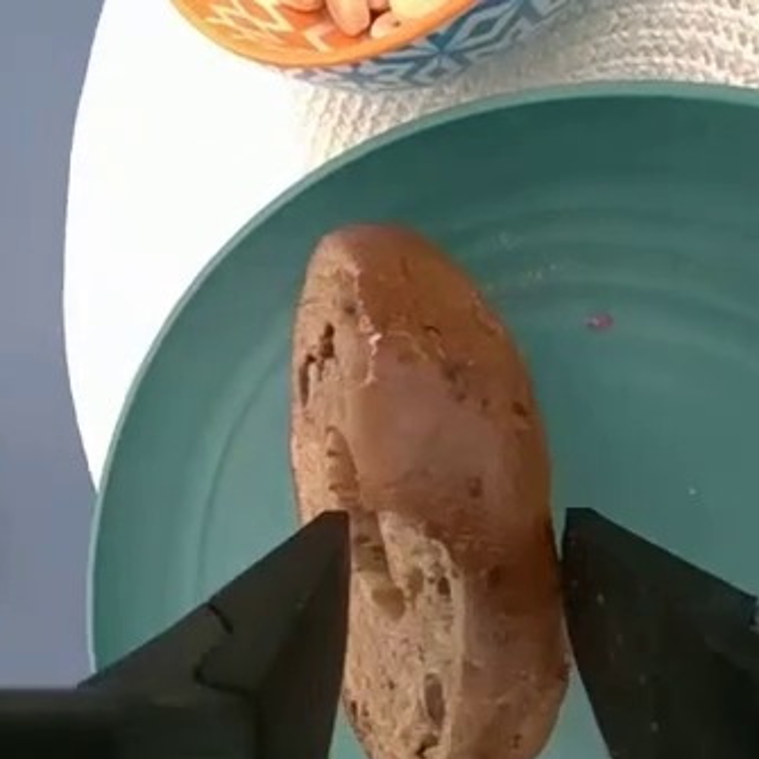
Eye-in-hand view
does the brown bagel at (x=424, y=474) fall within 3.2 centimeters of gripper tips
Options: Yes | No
Yes
